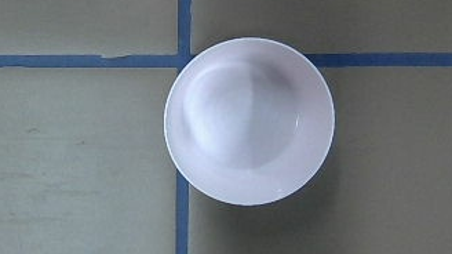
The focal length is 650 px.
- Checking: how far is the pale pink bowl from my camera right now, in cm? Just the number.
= 49.0
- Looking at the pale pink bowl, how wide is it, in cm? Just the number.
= 11.9
